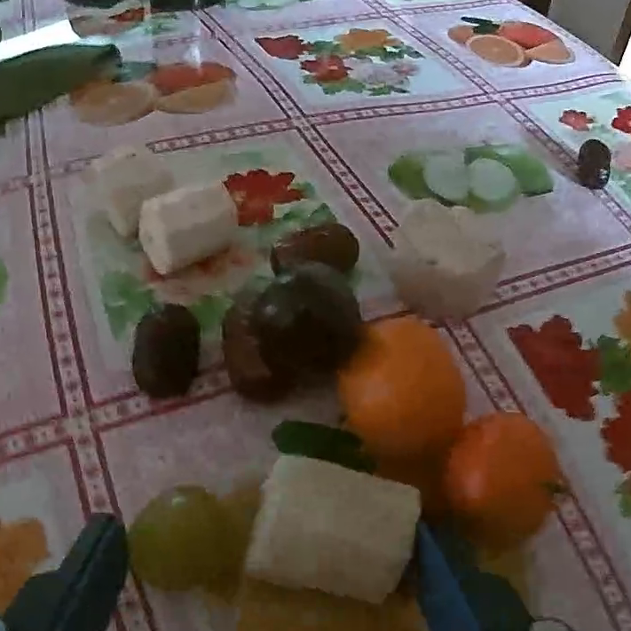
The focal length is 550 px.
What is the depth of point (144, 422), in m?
0.149
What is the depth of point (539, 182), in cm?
21.6
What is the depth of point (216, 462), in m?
0.144
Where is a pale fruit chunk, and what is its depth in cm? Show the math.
Pixel: (329, 528)
Endpoints: (258, 512), (412, 549)
Span in the image = √((412 - 258)² + (549 - 512)²) = 158 px
True span ≈ 3.4 cm
Depth = focal length × true span / span in the image = 550 × 3.4 / 158 = 11.8 cm
